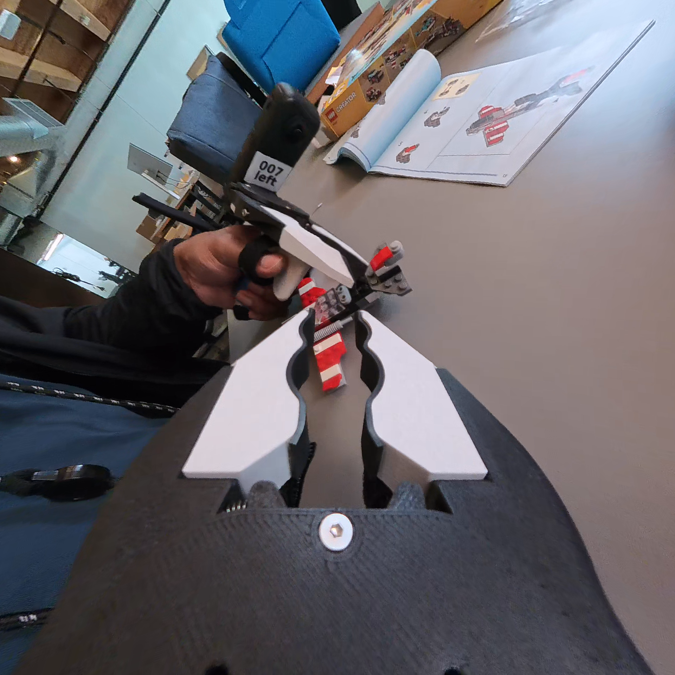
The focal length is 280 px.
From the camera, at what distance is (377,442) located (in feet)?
0.232

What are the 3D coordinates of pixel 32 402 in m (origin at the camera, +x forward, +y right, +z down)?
(0.220, -0.238, 0.050)

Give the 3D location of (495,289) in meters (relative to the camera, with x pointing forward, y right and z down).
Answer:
(0.165, 0.092, -0.028)

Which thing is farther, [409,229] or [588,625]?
[409,229]

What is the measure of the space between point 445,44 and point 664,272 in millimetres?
423

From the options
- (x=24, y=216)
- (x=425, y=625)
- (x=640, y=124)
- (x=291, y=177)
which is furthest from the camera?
(x=24, y=216)

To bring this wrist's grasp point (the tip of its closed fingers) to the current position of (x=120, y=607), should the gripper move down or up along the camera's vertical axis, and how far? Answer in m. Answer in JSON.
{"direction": "down", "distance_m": 0.054}

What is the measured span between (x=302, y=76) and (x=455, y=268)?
1193 millimetres

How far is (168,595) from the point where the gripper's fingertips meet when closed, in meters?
0.125

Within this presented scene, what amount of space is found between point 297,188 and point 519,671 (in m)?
0.574

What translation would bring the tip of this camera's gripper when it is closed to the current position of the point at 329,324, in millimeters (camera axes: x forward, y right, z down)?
(66, -5, 5)

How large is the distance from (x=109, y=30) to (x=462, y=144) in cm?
755.7

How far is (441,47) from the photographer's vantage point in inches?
14.34

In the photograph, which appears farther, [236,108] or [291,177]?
[236,108]

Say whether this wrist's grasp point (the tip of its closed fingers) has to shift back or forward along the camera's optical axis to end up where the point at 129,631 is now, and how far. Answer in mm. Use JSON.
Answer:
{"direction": "back", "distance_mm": 113}

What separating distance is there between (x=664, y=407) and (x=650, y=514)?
0.037 meters

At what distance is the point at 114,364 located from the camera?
0.306m

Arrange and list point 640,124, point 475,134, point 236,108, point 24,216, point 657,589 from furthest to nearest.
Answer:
point 24,216 > point 236,108 > point 475,134 > point 640,124 > point 657,589

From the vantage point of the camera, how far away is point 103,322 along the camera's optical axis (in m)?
0.335

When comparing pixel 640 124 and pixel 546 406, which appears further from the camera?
pixel 640 124

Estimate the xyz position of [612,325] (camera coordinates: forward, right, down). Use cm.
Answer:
(12.1, 11.8, -0.5)

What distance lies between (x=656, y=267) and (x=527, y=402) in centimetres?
7.8

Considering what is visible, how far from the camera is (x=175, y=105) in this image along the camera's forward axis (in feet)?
16.264

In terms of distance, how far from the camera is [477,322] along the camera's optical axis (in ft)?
0.534

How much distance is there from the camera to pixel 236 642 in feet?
0.128

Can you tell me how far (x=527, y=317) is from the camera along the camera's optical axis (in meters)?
0.146

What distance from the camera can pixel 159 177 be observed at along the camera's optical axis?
11.577ft
